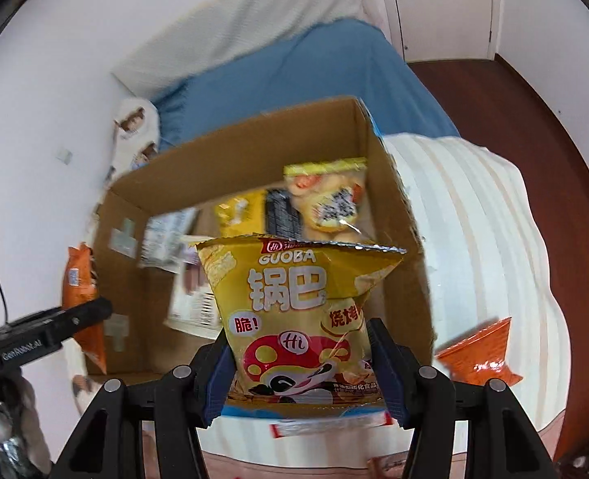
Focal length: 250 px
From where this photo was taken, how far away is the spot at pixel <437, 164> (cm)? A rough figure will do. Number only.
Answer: 31
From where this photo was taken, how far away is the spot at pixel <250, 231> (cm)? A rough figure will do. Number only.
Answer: 27
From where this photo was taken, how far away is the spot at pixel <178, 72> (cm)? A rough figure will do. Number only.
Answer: 113
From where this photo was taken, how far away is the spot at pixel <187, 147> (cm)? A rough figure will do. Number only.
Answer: 25
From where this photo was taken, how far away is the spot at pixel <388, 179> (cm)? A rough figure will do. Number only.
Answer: 20
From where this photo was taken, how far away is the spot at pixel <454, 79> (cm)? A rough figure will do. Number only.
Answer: 114
